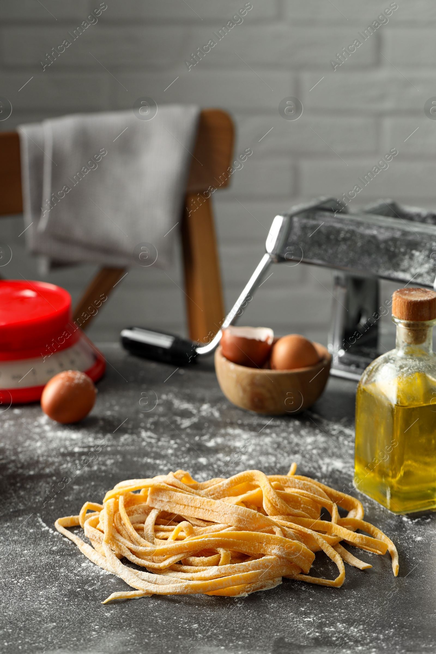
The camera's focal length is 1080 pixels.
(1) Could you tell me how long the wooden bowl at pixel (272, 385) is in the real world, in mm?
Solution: 104 mm
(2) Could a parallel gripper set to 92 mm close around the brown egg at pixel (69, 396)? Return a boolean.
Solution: true
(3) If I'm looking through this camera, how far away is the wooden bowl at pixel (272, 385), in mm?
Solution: 1053 mm
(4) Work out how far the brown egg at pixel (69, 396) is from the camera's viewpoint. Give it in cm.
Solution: 105.8 cm
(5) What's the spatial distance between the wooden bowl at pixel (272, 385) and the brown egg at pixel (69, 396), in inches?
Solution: 7.9 in
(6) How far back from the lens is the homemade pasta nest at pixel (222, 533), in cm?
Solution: 84.4 cm
